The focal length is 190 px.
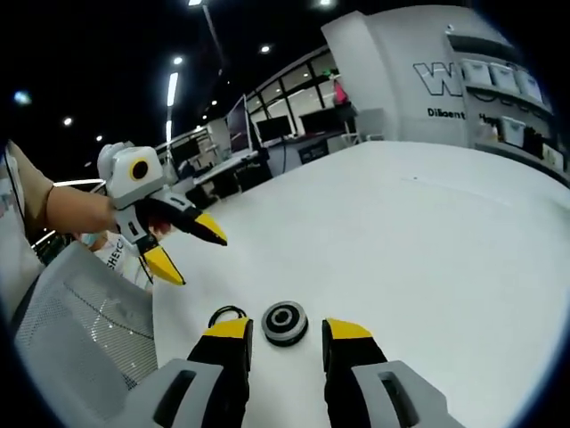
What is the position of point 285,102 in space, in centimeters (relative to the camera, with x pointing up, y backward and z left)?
(243.7, -316.3, 3.8)

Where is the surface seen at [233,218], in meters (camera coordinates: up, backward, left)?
(0.017, -0.439, 0.129)

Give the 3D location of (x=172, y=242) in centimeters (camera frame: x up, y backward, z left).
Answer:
(-4.5, -43.2, 30.5)

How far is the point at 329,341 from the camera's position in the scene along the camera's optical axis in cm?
7.8

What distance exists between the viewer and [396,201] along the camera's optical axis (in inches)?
12.11

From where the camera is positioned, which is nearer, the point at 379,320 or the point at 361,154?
the point at 379,320

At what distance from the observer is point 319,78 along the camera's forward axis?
2.405m

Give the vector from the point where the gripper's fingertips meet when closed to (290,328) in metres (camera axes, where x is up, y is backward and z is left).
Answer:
(-0.026, -0.018, 0.001)

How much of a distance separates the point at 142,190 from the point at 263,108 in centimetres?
423.9

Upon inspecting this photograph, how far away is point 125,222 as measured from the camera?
0.508ft

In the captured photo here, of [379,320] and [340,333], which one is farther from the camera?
[379,320]

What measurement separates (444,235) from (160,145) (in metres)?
4.822

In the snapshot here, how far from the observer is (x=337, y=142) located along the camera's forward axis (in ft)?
6.306

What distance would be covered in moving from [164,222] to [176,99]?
11.832 ft

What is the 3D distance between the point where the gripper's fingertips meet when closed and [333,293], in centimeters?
7.6

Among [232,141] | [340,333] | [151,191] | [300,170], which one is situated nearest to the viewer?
[340,333]

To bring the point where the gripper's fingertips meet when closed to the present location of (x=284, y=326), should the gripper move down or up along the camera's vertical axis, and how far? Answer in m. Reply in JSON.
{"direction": "down", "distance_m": 0.025}

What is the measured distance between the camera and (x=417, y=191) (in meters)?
0.316

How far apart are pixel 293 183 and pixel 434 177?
0.402 metres

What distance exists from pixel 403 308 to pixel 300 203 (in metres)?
0.306

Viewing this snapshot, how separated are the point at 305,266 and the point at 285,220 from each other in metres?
0.140

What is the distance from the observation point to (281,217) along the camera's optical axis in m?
0.375

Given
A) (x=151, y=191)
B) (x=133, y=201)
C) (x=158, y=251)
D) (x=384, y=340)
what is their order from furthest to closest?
(x=151, y=191) → (x=133, y=201) → (x=158, y=251) → (x=384, y=340)

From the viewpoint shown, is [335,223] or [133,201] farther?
[335,223]

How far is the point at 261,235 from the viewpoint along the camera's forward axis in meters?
0.334

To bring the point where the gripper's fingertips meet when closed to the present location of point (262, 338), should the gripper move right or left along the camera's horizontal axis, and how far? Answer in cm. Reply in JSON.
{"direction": "left", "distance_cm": 2.8}

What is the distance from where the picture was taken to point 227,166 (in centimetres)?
62.2
